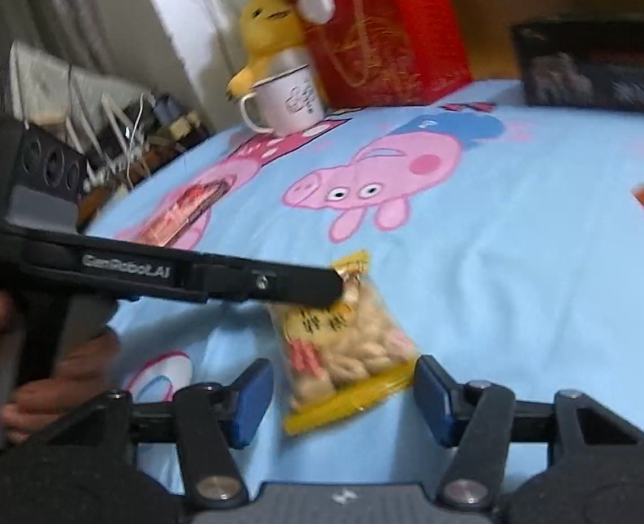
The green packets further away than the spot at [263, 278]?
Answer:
I can't tell, because I don't see any green packets.
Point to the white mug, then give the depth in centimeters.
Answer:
[284, 99], 52.2 cm
